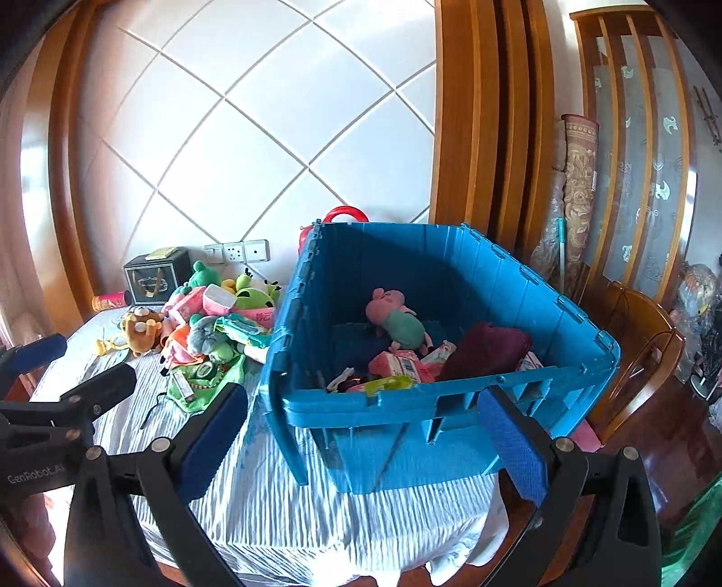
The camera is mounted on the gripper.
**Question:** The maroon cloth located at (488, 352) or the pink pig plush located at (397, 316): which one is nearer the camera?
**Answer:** The maroon cloth.

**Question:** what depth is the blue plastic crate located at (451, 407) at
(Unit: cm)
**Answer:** 22.8 centimetres.

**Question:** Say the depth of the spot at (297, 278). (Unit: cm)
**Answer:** 37.7 centimetres.

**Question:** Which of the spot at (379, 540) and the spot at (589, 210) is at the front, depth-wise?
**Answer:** The spot at (379, 540).

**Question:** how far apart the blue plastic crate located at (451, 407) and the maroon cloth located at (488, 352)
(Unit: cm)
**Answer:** 14.5 centimetres.

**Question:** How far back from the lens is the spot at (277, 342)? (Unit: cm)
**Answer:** 24.9 centimetres.

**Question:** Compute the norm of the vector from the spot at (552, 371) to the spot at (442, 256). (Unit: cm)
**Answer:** 56.3 centimetres.

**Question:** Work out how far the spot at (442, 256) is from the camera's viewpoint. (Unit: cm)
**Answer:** 75.0 centimetres.

